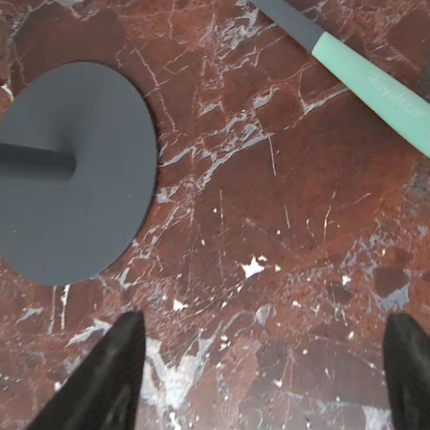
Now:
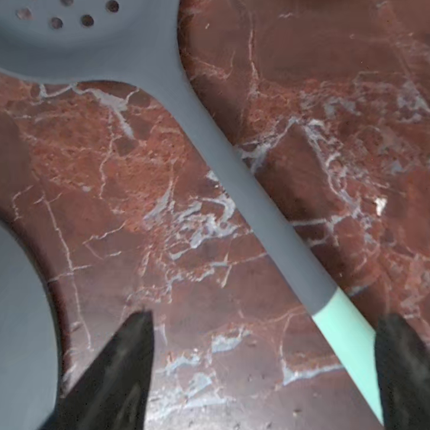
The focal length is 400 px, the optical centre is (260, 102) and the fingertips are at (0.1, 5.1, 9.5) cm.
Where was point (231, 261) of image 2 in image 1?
[258, 49]
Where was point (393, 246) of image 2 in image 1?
[361, 8]
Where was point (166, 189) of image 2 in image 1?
[211, 20]
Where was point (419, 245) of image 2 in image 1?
[378, 2]
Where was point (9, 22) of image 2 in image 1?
out of view
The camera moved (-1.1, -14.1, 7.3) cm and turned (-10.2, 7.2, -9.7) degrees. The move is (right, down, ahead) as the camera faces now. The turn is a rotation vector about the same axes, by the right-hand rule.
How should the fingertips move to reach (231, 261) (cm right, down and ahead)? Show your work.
In image 1: (258, 49)
Lens distortion: small
Corrected for the turn = (258, 49) rotated by (10.2, -7.2, 9.7) degrees = (222, -30)
Disparity in y = -30 - 261 = -291 px
Pixels from centre = -30 - 102 = -132 px
Depth = (focal length * move down - pixels from centre * move ahead) / disparity = (400 * (-14.1) - (-132) * 7.3) / (-291) = (-5640 - (-963.6)) / (-291) = -4676.4 / (-291) = 16.1 cm
Right of the camera ~ -1.2 cm
Down from the camera ~ 6.0 cm
From the fingertips = (right, down, depth) - fingertips = (-1.2, 6.0, 16.1) - (0.1, 5.1, 9.5) = (-1.3, 0.9, 6.6) cm
Between the fingers? no
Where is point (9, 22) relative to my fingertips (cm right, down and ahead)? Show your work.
In image 1: out of view, so can't triangulate
Depth by eye ~ 16.5 cm
Right of the camera ~ -10.4 cm
Down from the camera ~ -3.1 cm
From the fingertips = (right, down, depth) - fingertips = (-10.4, -3.1, 16.5) - (0.1, 5.1, 9.5) = (-10.5, -8.2, 7.0) cm
Between the fingers? no
